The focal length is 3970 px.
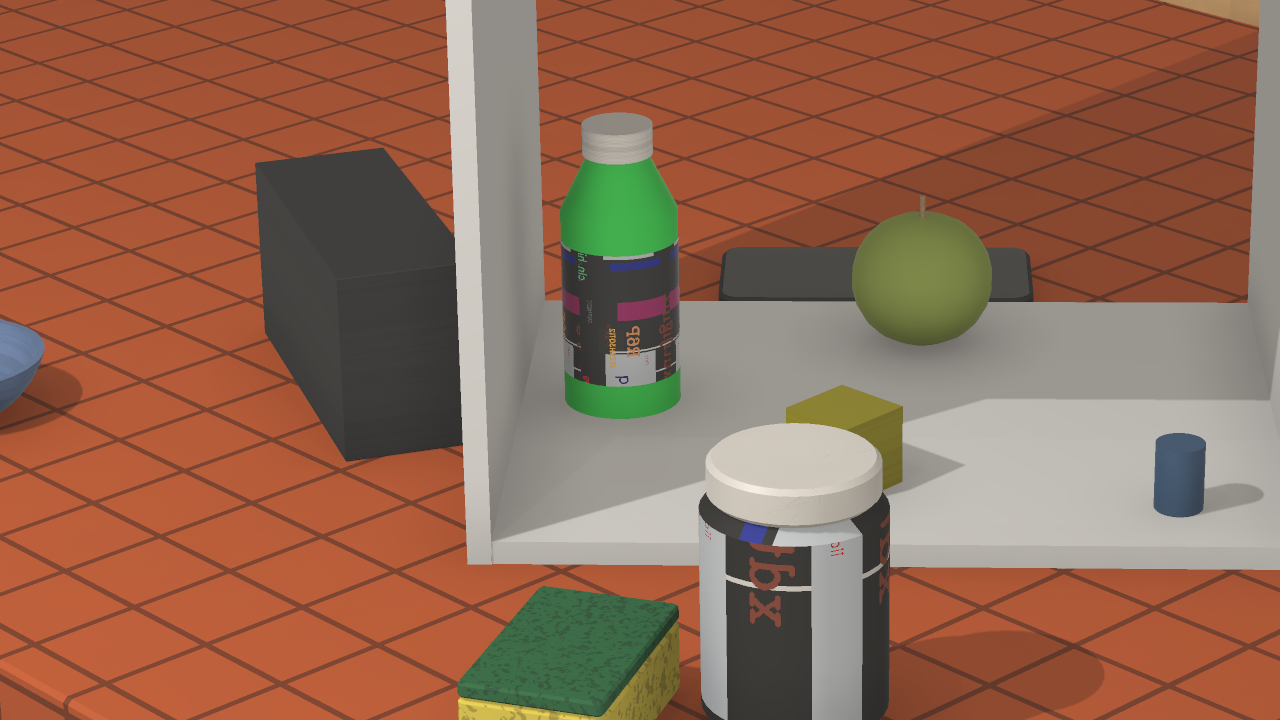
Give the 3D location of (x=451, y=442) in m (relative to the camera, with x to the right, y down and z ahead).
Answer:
(-0.081, 0.035, 1.696)

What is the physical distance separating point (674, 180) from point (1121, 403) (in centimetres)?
37.6

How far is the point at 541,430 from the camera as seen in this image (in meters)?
1.687

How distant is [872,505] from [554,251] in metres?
0.530

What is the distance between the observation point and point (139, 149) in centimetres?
206.9

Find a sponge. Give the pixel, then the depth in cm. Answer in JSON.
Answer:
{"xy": [577, 660], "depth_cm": 142.6}

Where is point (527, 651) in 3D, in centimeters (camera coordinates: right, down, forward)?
(-4.1, 10.5, 143.3)

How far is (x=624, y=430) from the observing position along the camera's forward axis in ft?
5.530

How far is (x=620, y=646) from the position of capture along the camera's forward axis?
143.6 centimetres

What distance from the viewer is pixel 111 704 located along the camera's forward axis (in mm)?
1479

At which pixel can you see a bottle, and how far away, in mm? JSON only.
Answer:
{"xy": [620, 275], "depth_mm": 1672}

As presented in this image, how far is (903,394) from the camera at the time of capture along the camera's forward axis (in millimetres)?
1716

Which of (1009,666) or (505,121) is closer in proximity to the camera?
(1009,666)

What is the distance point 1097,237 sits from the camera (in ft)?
6.299

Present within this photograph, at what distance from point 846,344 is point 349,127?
1.387ft

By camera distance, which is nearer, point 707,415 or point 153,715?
point 153,715

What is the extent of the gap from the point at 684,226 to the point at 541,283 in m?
0.153

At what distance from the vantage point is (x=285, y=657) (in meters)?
1.512

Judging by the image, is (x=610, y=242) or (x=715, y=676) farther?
(x=610, y=242)
